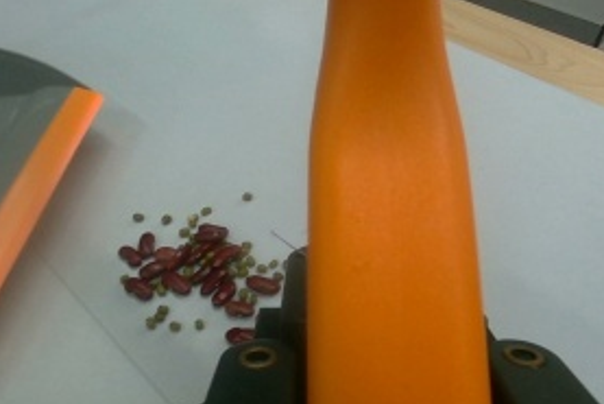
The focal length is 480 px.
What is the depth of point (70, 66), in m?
0.33
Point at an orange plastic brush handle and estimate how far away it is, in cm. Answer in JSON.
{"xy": [400, 394], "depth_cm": 6.5}
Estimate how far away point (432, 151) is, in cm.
7.7
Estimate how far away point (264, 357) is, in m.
0.08
